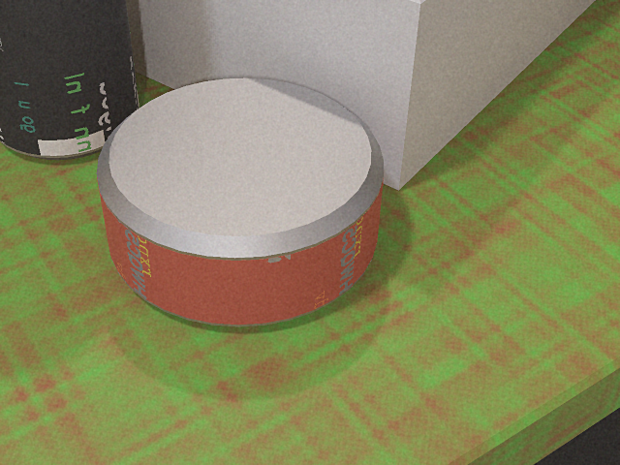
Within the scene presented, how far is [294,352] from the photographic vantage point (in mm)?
252

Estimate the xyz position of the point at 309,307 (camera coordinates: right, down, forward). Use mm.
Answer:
(0, 21, 256)

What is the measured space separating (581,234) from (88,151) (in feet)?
0.56

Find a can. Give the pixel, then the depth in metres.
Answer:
(241, 201), 0.246 metres

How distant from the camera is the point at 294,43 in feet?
0.97

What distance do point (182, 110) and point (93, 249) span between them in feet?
0.17

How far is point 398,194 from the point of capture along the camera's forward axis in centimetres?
30.5

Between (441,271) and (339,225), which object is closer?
(339,225)

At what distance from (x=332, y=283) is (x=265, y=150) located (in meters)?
0.04

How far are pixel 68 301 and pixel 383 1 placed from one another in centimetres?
12.9

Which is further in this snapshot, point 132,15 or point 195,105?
point 132,15

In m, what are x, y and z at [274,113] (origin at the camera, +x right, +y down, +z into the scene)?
(-0.011, -0.037, 0.278)

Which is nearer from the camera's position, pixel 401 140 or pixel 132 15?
pixel 401 140

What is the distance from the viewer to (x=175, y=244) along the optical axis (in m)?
0.24

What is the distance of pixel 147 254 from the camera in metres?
0.24

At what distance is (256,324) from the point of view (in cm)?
25.3

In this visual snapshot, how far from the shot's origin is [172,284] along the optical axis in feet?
0.81

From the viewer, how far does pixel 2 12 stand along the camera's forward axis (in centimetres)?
27.2
